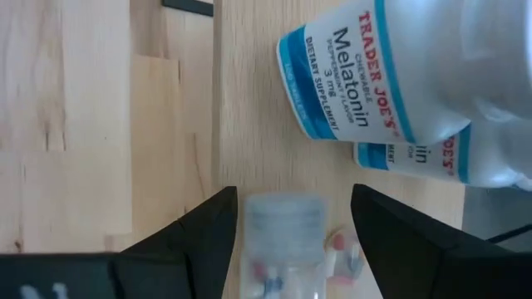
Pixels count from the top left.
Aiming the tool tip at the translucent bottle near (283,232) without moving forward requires 0.2 inches left and 0.8 inches down.
